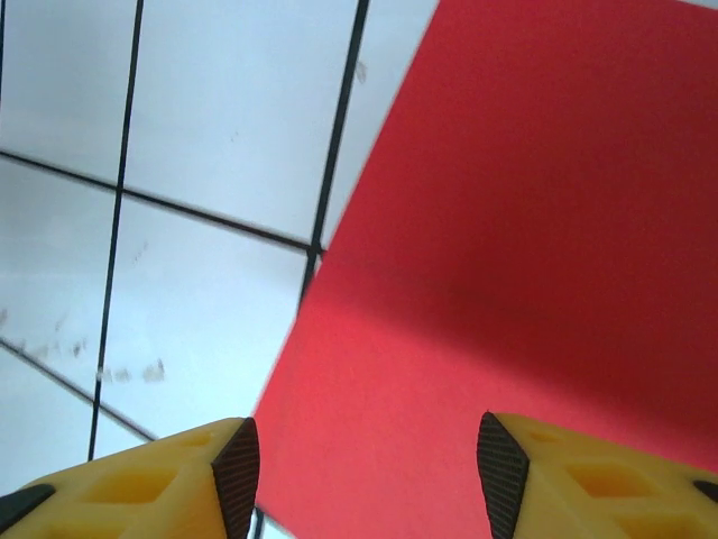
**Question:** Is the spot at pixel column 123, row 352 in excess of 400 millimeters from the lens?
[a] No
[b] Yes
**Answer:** a

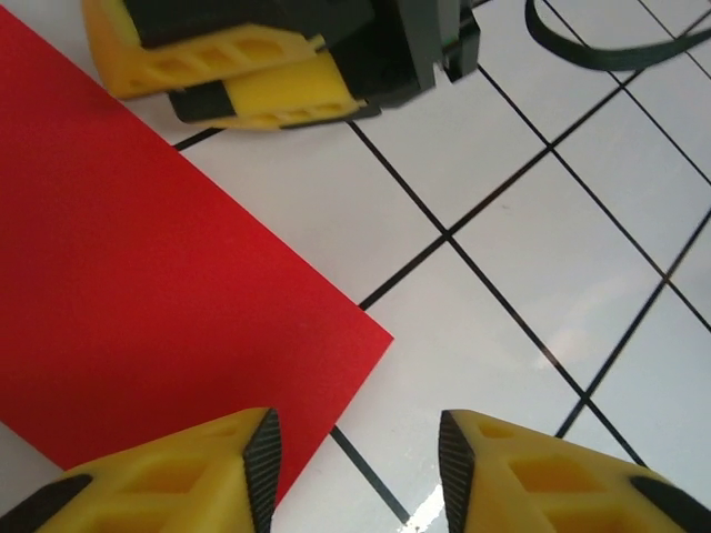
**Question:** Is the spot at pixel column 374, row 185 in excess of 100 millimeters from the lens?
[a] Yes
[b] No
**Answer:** a

